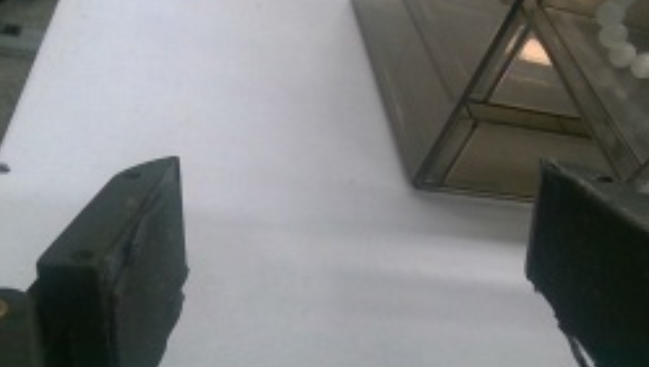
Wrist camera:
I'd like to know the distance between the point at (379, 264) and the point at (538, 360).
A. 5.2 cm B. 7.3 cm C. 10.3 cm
A

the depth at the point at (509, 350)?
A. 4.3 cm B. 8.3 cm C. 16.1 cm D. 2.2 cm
C

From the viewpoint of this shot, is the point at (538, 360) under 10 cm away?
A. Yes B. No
B

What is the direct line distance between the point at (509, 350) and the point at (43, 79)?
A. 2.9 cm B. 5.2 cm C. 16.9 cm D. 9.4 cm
C

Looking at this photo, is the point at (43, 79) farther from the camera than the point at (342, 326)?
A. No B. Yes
B

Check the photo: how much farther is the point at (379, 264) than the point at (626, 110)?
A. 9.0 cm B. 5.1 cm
B

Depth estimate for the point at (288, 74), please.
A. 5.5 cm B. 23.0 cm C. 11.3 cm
B

